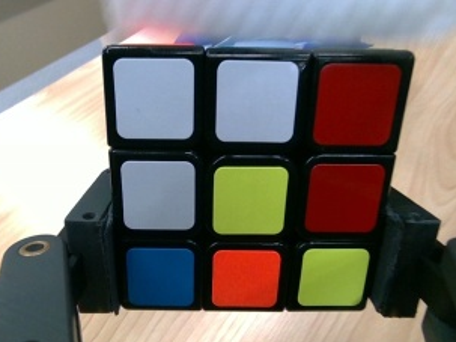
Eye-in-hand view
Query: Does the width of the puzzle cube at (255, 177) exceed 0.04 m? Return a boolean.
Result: True
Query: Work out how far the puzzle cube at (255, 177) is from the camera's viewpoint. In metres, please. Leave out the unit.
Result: 0.075
